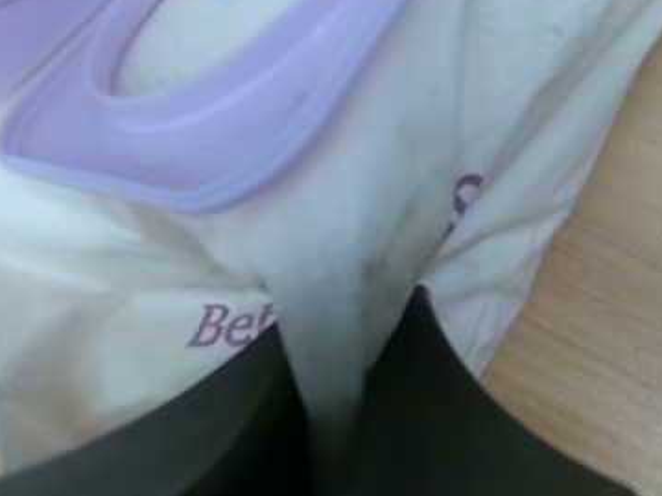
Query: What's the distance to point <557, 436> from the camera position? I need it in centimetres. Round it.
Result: 15 centimetres
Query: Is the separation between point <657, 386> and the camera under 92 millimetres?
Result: no
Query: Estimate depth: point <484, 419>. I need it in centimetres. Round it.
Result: 8 centimetres
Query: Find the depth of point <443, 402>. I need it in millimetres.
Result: 84 millimetres
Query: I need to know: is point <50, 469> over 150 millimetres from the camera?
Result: no
